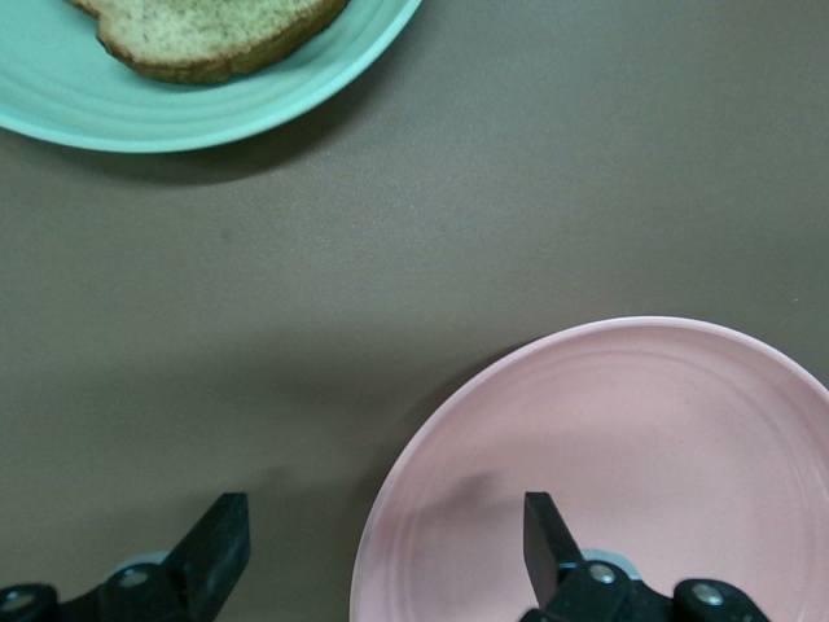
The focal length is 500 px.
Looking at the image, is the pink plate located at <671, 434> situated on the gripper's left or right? right
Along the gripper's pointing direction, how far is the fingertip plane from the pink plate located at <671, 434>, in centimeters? 3.1 centimeters
